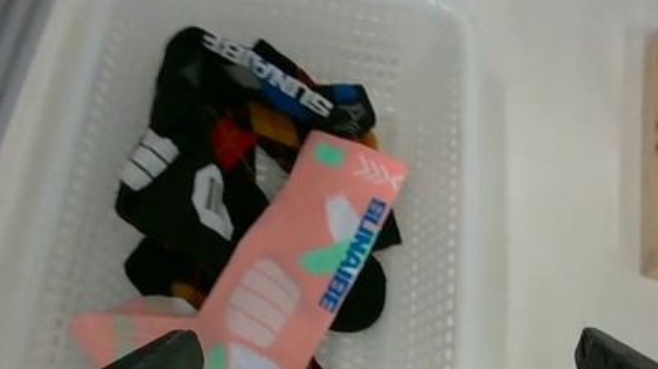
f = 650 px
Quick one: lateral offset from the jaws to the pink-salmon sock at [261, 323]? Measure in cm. 7.7 centimetres left.
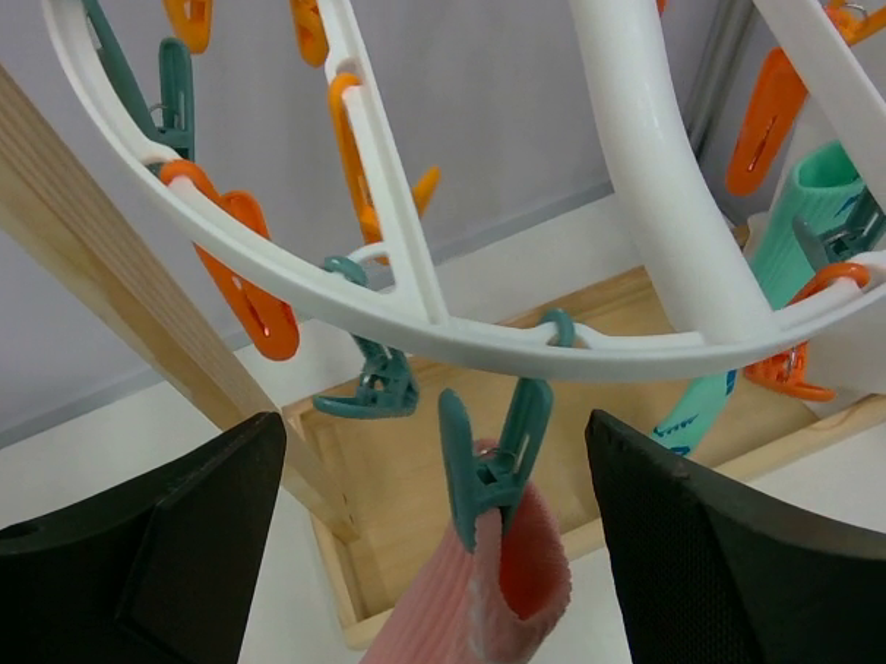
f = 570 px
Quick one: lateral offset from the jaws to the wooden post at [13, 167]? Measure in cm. 12.0 centimetres left.
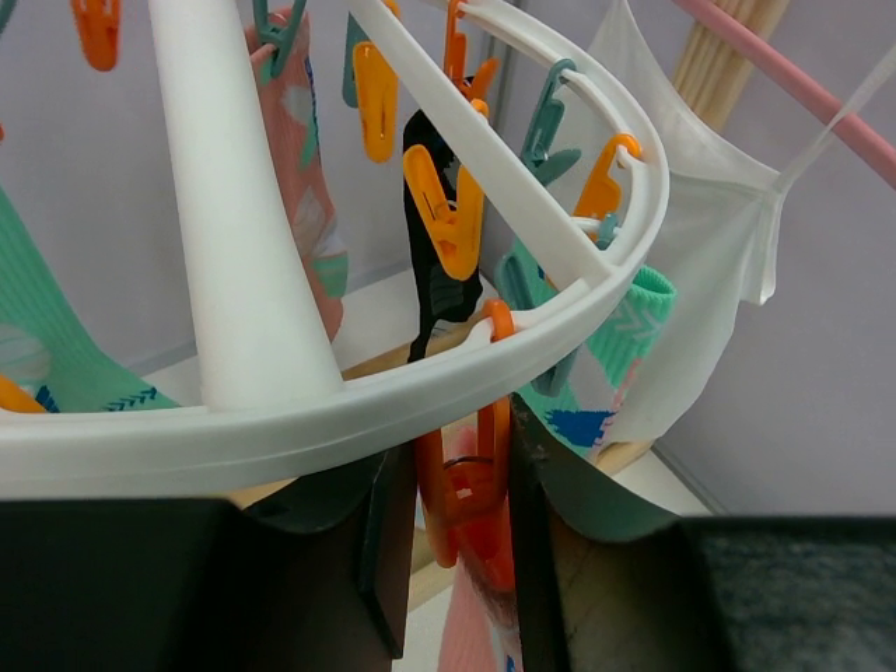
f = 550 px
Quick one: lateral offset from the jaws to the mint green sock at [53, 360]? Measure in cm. 25.6 centimetres left.
